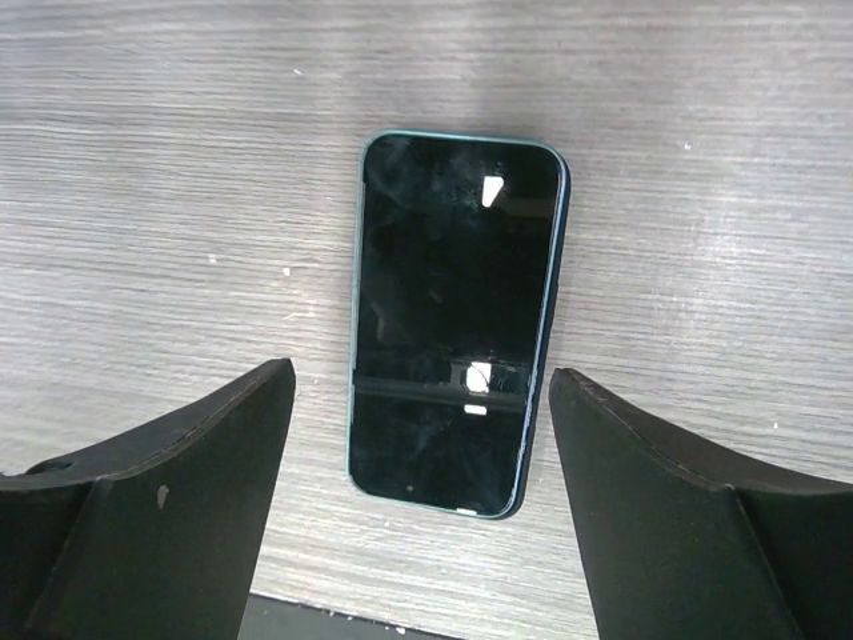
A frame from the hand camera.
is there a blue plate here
no
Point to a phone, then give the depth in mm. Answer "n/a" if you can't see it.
(453, 320), 194 mm
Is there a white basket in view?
no
